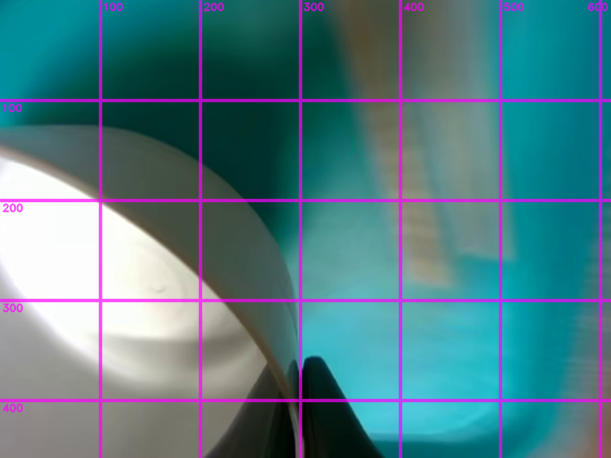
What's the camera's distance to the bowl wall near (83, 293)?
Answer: 12.7 cm
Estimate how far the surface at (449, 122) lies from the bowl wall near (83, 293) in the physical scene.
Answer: 12.2 cm
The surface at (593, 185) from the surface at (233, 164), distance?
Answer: 11.0 cm
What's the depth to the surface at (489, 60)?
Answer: 11.0 cm
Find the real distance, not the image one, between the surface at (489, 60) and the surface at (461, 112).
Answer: 1.5 cm
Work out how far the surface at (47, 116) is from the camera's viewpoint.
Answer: 13.4 cm
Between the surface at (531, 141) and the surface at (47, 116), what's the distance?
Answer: 15.2 cm
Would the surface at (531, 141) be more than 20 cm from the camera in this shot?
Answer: No
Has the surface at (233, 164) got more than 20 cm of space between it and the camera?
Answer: No
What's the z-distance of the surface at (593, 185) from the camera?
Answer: 12.4 cm
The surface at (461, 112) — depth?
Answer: 11.8 cm
